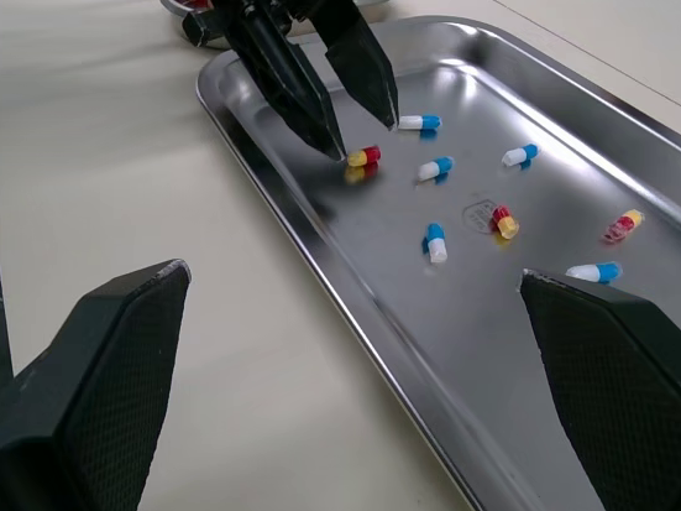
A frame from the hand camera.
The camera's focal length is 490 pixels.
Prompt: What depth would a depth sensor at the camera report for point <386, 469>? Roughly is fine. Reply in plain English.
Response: That's 15 cm.

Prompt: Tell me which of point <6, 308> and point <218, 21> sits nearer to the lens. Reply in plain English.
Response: Point <6, 308> is closer to the camera.

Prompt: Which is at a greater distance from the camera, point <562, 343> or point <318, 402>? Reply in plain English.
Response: The more distant is point <318, 402>.

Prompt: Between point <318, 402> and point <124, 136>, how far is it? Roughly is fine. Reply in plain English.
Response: About 18 cm apart.

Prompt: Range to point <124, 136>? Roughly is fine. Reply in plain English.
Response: Roughly 25 cm from the viewpoint.

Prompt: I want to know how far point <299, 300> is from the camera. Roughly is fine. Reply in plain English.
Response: 19 cm or so.

